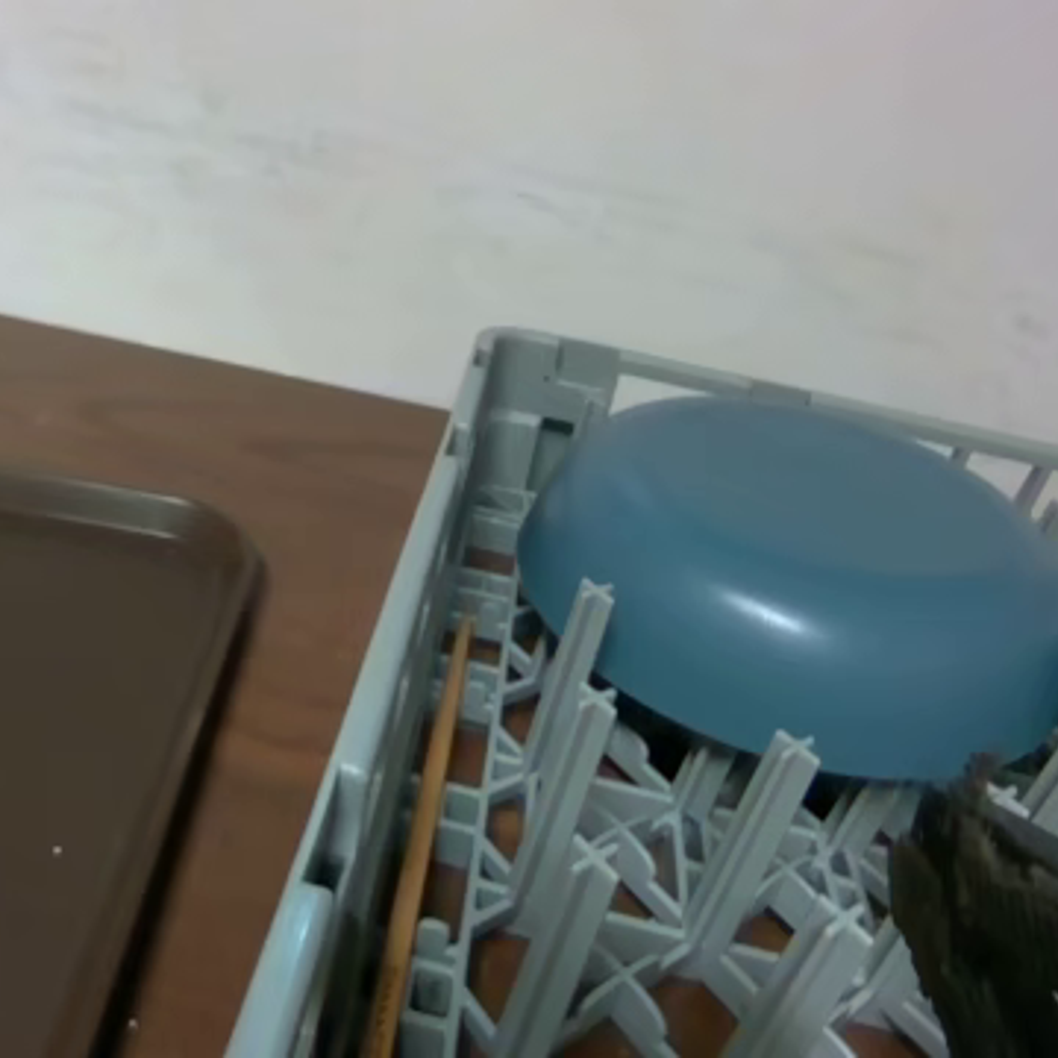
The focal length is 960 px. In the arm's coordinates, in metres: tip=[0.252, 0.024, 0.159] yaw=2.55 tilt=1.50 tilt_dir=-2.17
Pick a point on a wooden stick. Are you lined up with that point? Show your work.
Wooden stick: pixel (395, 971)
Spot straight below the gripper: below the image
Error right in the image ≈ 0.015 m
Error up in the image ≈ 0.096 m
Image right, in the arm's axes = (cos(yaw), sin(yaw)) = (cos(2.55), sin(2.55)) = (-0.830, 0.558)
Image up, in the arm's axes = (-sin(yaw), cos(yaw)) = (-0.558, -0.830)
Move = error right · image right + error up · image up = 0.015 · (-0.830, 0.558) + 0.096 · (-0.558, -0.830) = (-0.066, -0.071) m
Target = tip + move = (0.252, 0.024) + (-0.066, -0.071) = (0.186, -0.047) m
Length of the move = √((-0.066)² + (-0.071)²) = 0.097 m
Lined up (within 0.02 m)? 0.097 ≥ 0.02, so no
